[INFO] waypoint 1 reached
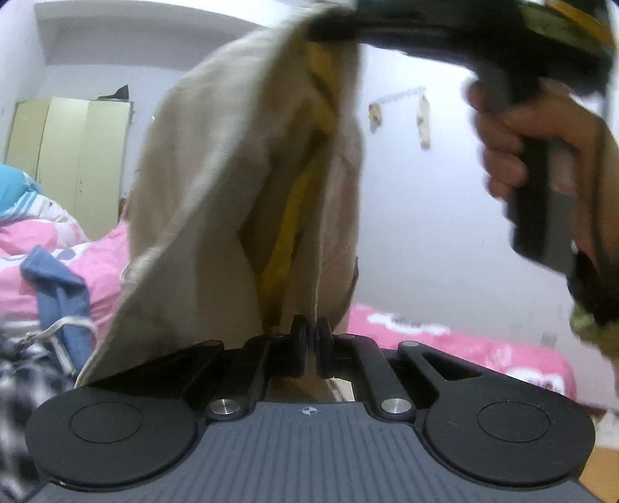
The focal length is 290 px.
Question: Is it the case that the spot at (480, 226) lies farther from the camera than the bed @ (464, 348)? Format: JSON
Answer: {"answer": true}

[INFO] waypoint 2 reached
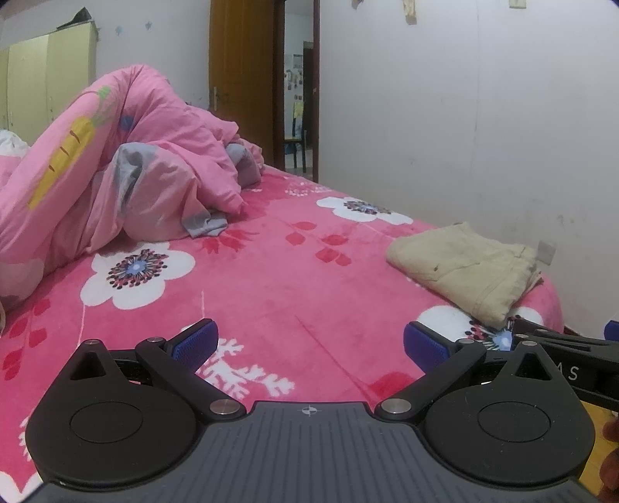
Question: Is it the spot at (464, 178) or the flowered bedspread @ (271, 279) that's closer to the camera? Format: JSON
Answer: {"answer": "flowered bedspread @ (271, 279)"}

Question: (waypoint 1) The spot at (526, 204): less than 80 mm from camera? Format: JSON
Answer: {"answer": false}

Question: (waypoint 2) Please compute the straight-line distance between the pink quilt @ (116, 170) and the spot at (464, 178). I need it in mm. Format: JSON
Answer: {"answer_mm": 1360}

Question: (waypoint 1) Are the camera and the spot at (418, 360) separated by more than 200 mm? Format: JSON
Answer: {"answer": false}

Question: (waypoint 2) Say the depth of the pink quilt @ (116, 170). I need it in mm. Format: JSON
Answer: {"answer_mm": 498}

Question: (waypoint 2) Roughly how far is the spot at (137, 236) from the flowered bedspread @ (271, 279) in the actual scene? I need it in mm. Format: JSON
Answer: {"answer_mm": 345}

